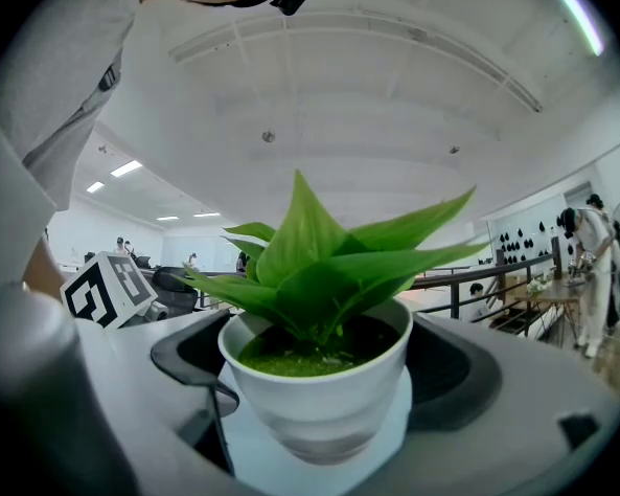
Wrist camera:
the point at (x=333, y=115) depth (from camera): 82.3 inches.
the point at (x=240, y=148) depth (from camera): 106.8 inches.
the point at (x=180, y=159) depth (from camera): 58.8 inches.
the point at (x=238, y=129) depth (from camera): 91.4 inches.
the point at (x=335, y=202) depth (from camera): 194.0 inches.
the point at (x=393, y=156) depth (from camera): 112.4 inches.
